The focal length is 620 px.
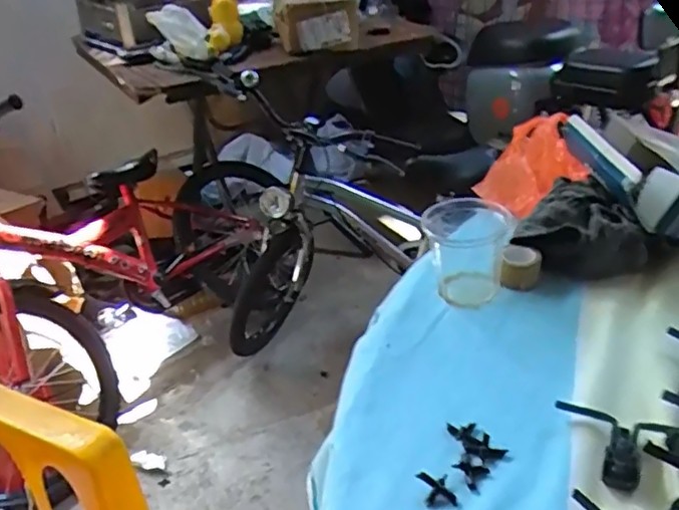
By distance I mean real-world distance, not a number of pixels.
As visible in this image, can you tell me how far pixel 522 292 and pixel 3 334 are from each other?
1437mm

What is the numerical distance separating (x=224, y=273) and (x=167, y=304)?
0.243m

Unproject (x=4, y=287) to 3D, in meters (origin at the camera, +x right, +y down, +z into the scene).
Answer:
(-0.818, 0.080, 1.514)

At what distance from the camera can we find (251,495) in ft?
4.702

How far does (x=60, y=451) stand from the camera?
0.768 meters

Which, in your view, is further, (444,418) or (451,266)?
(451,266)

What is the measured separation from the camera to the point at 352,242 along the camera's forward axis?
7.676 feet

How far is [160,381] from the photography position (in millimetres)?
1830

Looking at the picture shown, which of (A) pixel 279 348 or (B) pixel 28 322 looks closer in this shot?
(B) pixel 28 322

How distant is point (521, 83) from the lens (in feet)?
6.965

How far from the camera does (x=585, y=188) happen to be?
0.575 meters

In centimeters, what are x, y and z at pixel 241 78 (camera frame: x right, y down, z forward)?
(-22.4, -40.1, 141.4)

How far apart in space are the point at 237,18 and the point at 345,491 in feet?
5.633

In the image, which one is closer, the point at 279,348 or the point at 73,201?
the point at 279,348

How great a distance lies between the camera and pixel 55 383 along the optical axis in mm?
1597

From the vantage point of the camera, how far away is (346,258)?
2.292 m

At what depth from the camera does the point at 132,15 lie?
1762mm

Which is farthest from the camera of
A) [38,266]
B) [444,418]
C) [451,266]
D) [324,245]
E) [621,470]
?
[324,245]

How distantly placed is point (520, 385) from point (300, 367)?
4.687 feet

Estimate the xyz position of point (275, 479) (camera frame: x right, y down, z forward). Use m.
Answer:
(-0.150, 0.525, 1.454)

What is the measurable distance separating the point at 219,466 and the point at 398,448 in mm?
1201

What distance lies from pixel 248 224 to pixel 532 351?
65.88 inches

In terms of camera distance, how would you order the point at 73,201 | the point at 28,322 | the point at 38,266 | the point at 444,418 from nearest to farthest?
the point at 444,418 → the point at 28,322 → the point at 38,266 → the point at 73,201
